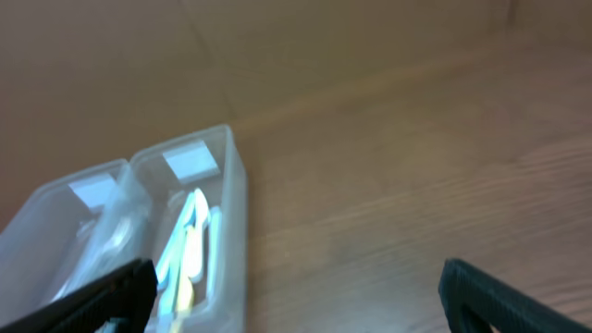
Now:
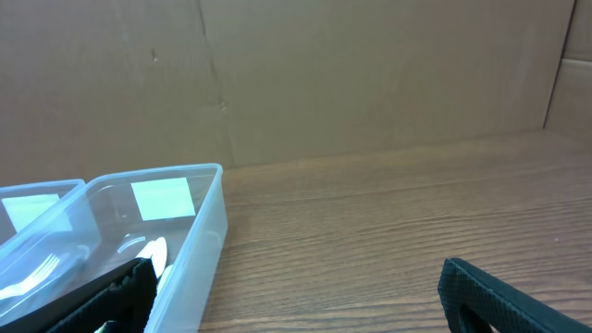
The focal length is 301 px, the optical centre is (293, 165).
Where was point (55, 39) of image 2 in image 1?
[48, 37]
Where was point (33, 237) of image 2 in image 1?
[114, 209]
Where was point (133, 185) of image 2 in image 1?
[164, 154]
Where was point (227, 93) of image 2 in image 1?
[214, 53]
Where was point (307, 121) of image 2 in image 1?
[291, 63]
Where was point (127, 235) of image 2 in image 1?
[170, 191]
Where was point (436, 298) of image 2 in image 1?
[403, 194]
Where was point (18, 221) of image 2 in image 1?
[86, 199]
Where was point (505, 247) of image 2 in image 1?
[456, 147]
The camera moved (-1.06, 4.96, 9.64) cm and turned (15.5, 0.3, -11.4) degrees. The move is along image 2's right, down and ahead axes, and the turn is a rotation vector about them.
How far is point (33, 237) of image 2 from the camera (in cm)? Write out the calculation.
In image 1: (114, 209)
Lens distortion: small
Corrected for the turn = (114, 209) rotated by (-15.5, -0.3, 11.4) degrees = (87, 257)
Disparity in x = 87 − 33 = 54 px
Pixels from centre = 87 − 293 = -206 px
Depth = (focal length × move right − pixels from centre × move ahead) / disparity = (301 × (-1.06) − (-206) × 9.64) / 54 = (-319.06 − (-1985.84)) / 54 = 1666.78 / 54 = 30.9 cm
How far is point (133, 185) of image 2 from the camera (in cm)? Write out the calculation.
In image 1: (164, 154)
Lens distortion: small
Corrected for the turn = (164, 154) rotated by (-15.5, -0.3, 11.4) degrees = (157, 210)
Disparity in y = 210 − 185 = 25 px
Pixels from centre = 210 − 165 = 45 px
Depth = (focal length × move down − pixels from centre × move ahead) / disparity = (301 × 4.96 − 45 × 9.64) / 25 = (1492.96 − 433.8) / 25 = 1059.16 / 25 = 42.4 cm
